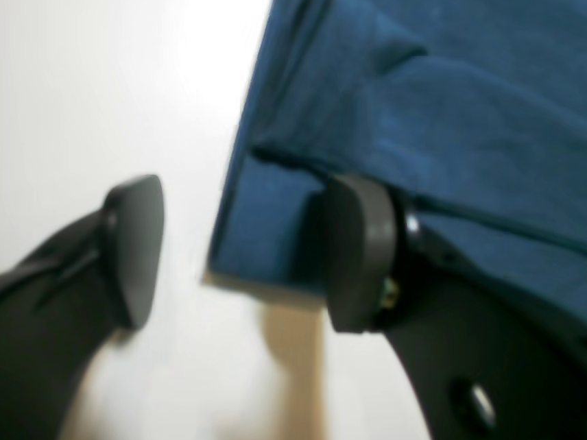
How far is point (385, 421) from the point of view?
5.33 inches

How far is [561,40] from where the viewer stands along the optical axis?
15.7cm

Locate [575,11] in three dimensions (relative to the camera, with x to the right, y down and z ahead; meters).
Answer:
(0.107, -0.080, 0.156)

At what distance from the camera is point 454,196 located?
0.13 metres

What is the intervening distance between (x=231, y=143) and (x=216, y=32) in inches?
1.41

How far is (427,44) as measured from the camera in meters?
0.14

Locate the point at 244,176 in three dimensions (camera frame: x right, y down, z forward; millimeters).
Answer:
(-16, -14, 119)

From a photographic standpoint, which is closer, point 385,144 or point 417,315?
point 417,315

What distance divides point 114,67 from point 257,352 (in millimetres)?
102

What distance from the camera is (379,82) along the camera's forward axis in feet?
0.42

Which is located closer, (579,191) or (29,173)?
(29,173)

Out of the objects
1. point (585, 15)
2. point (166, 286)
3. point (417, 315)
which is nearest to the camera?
point (417, 315)

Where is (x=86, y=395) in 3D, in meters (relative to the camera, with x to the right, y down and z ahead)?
(-0.065, 0.055, 0.108)

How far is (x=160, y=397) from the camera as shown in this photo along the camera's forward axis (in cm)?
11.5

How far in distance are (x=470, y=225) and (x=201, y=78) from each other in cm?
10.2

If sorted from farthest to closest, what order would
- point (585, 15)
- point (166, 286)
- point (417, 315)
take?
1. point (585, 15)
2. point (166, 286)
3. point (417, 315)

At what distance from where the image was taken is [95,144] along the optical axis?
0.11m

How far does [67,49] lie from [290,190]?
0.08m

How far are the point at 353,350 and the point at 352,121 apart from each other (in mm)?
77

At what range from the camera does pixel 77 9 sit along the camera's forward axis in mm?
106

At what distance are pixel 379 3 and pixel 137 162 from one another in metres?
0.10

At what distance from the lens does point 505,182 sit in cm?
13.9
